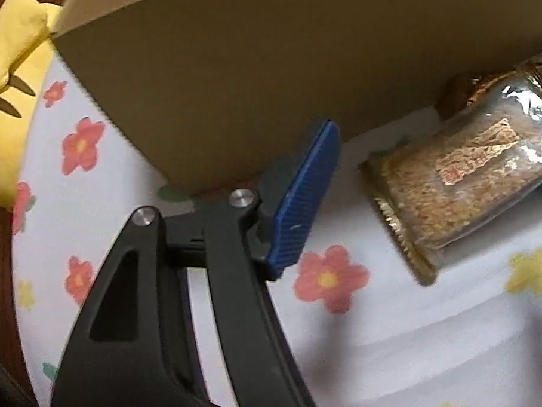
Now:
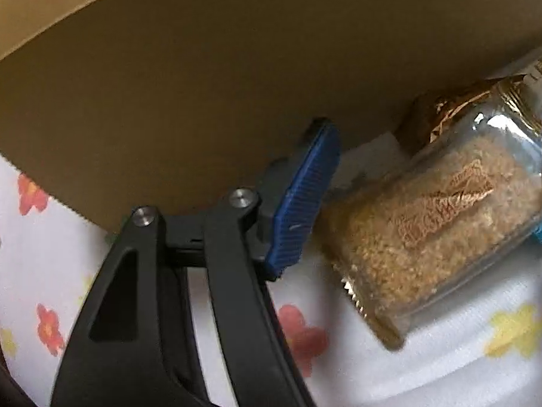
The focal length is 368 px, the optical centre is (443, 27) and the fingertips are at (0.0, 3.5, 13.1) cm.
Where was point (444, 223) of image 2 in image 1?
[477, 167]
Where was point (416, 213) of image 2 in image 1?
[455, 159]
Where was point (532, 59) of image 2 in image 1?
out of view
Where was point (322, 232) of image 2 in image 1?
[372, 178]
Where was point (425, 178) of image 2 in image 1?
[462, 134]
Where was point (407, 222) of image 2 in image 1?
[448, 167]
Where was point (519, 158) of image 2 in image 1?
[539, 120]
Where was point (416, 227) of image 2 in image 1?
[455, 170]
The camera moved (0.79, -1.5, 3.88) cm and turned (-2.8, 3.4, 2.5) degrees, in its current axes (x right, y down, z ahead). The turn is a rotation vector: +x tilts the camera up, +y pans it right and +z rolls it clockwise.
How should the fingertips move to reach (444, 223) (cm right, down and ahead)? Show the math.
In image 1: (477, 167)
Lens distortion: too large to triangulate
Estimated depth: about 11.5 cm
Right of the camera: about 0.0 cm
Down from the camera: about 6.8 cm
Offset = (right, down, depth) - fingertips = (0.0, 6.8, 11.5) - (0.0, 3.5, 13.1) = (0.0, 3.3, -1.6) cm
Between the fingers? no
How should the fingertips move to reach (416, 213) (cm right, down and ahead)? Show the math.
In image 1: (455, 159)
Lens distortion: too large to triangulate
Estimated depth: about 11.8 cm
Right of the camera: about -0.9 cm
Down from the camera: about 6.5 cm
Offset = (right, down, depth) - fingertips = (-0.9, 6.5, 11.8) - (0.0, 3.5, 13.1) = (-0.9, 3.0, -1.3) cm
Between the fingers? no
